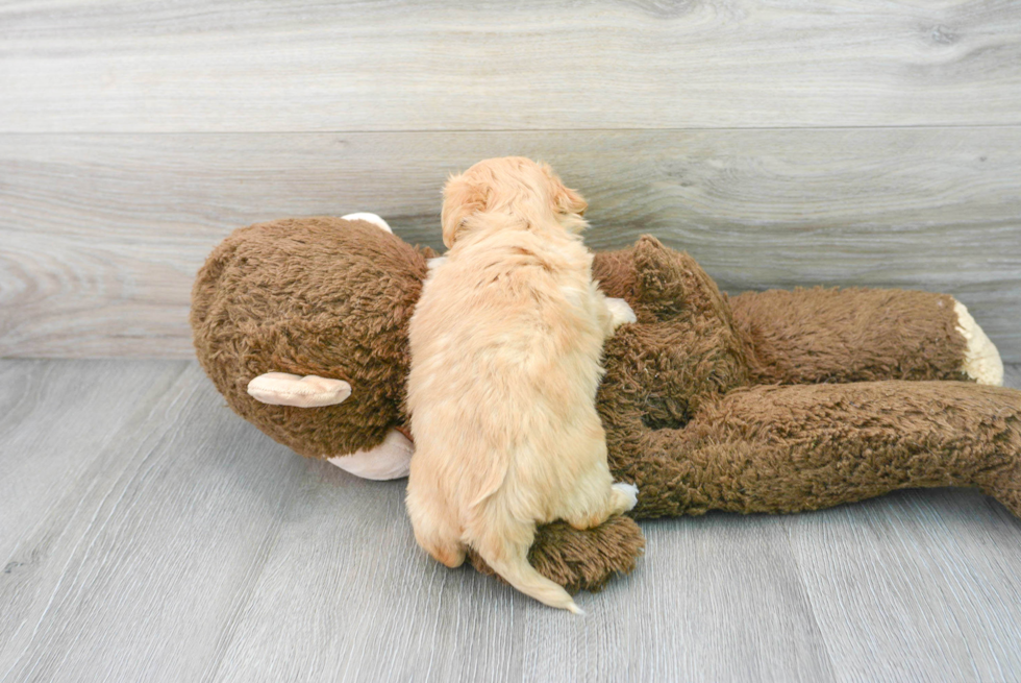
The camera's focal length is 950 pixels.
The depth of the puppy at (x=511, y=376) is 55.3 cm.
A straight line from the surface at (x=526, y=130) to the surface at (x=193, y=488) would be 36.2 cm long.
Seen from the camera, the plush toy at (x=653, y=396) lies at a depth of 64.3 cm.
